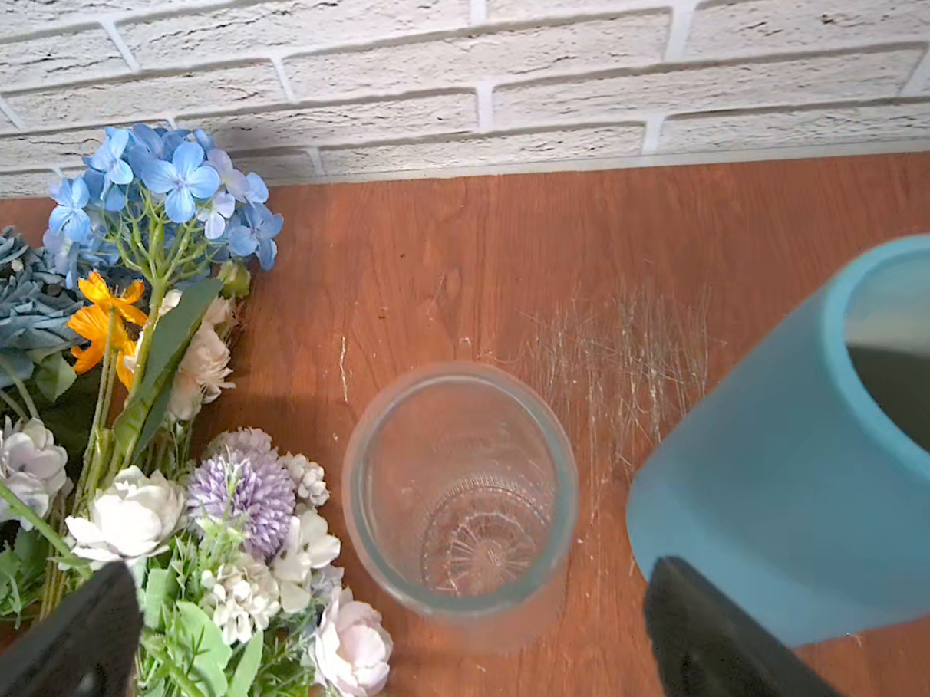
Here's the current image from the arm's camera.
Side of the gripper the white bloom seen at [136, 511] is on (as seen in the image): left
In distance from the camera, the teal cylinder vase seen at [914, 460] compared with the white bloom seen at [136, 511] is closer.
As viewed by the camera, the gripper fingers sit, relative to the teal cylinder vase seen at [914, 460], on the left.
